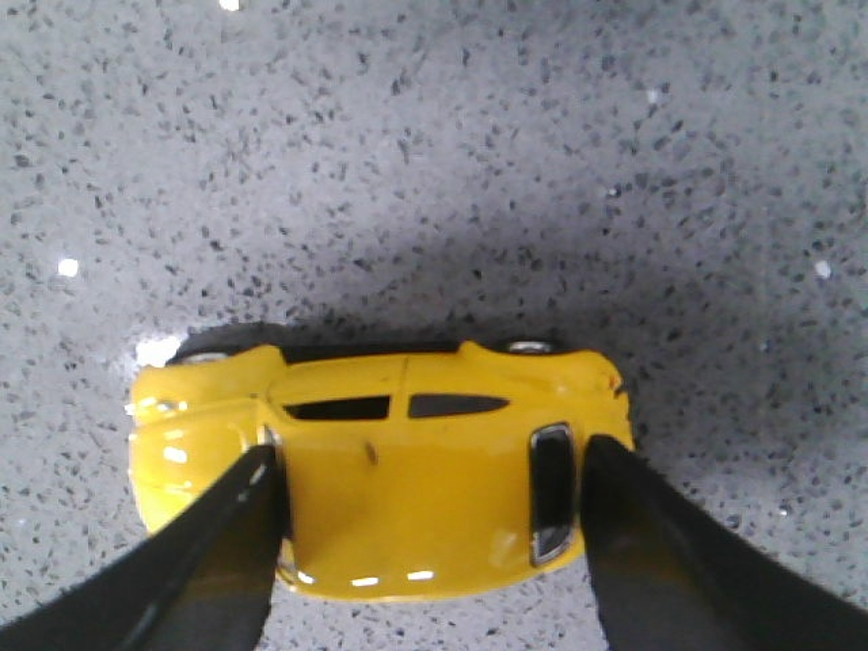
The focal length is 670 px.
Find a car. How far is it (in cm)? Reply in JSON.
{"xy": [429, 457], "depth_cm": 10.7}
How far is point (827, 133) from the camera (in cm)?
14.0
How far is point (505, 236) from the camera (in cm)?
14.5
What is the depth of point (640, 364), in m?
0.150
